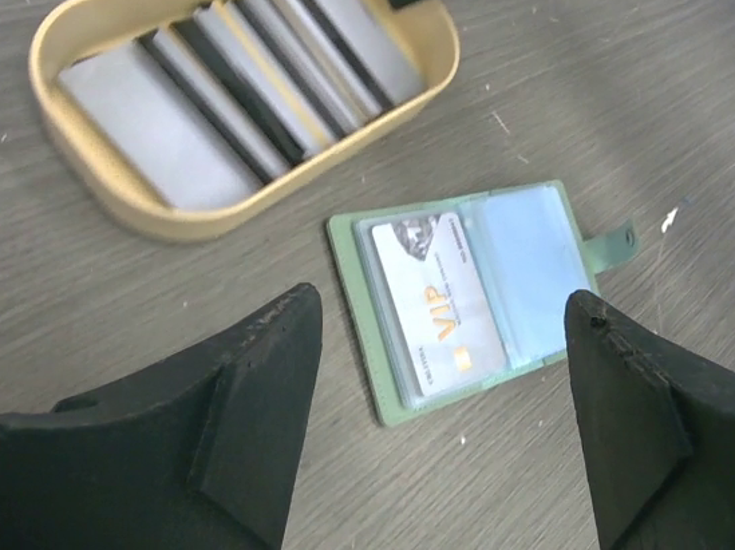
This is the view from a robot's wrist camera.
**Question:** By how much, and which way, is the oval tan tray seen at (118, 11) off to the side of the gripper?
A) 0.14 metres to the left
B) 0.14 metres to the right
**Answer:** A)

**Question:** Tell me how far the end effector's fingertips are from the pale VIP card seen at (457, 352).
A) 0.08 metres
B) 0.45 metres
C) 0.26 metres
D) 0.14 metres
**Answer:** D)

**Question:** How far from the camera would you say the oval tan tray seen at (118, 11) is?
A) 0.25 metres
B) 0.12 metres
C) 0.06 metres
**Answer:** A)

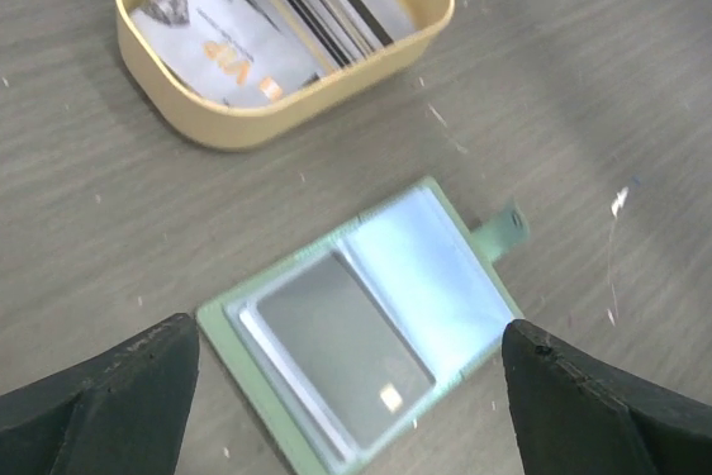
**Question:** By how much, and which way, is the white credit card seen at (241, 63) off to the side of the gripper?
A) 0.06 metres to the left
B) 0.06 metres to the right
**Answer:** A)

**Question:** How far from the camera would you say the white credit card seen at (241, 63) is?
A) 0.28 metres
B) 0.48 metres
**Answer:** A)

